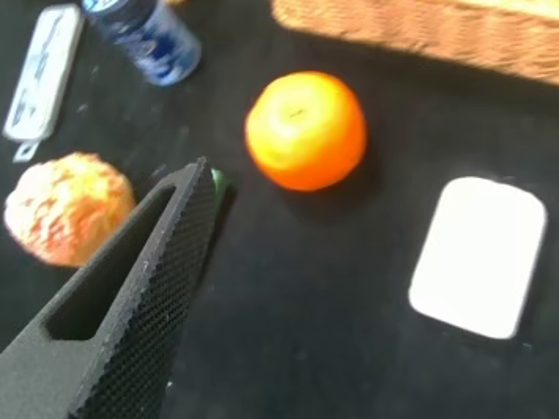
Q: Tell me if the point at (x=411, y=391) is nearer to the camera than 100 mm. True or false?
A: false
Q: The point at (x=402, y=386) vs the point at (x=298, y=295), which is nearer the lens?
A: point at (x=402, y=386)
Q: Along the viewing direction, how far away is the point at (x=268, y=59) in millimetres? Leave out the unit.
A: 399
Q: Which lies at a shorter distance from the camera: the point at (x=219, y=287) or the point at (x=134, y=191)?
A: point at (x=219, y=287)
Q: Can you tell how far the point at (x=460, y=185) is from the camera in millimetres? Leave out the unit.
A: 301
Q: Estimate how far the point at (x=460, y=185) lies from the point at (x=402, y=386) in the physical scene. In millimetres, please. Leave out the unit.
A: 123
